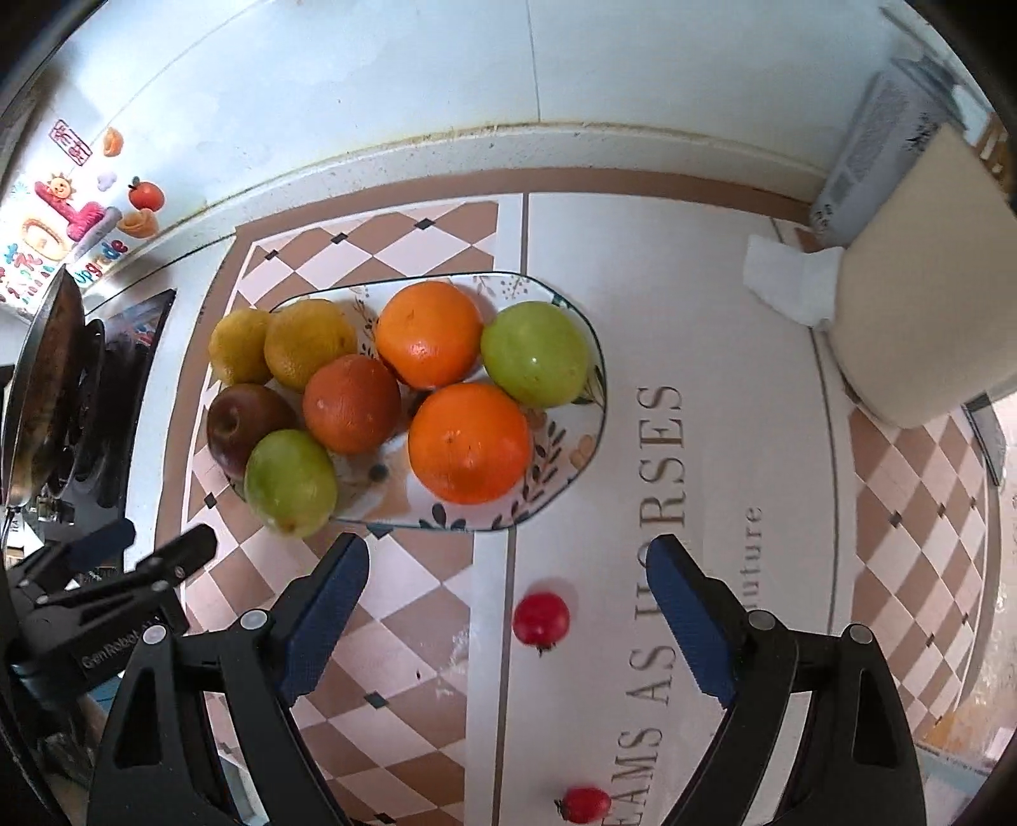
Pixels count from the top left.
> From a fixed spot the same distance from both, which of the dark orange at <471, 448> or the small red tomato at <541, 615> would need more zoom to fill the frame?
The small red tomato.
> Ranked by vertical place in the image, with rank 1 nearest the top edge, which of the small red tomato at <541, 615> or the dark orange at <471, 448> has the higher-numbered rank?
The small red tomato.
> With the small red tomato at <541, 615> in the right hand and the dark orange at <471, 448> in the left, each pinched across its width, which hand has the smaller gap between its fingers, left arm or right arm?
Right arm.
